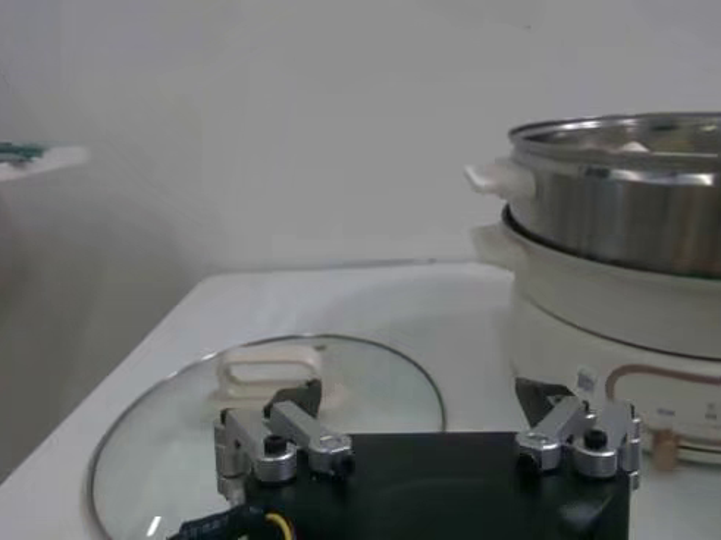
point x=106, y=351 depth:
831 millimeters
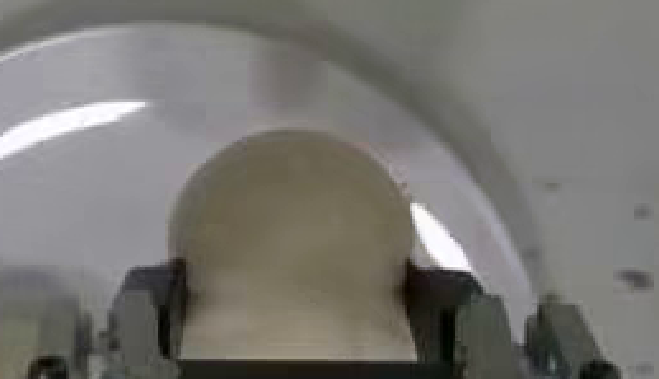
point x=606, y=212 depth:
382 millimeters
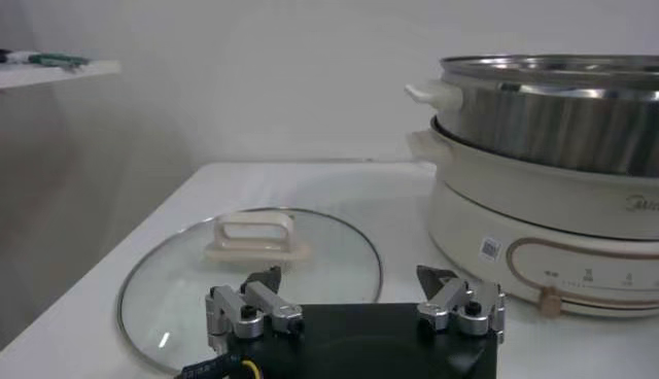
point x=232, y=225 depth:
379 millimeters
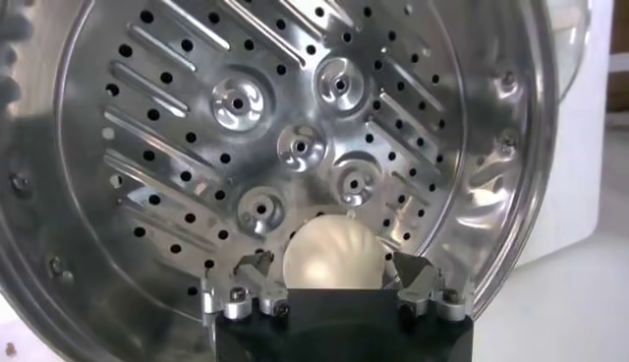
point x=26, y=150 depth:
154 millimeters
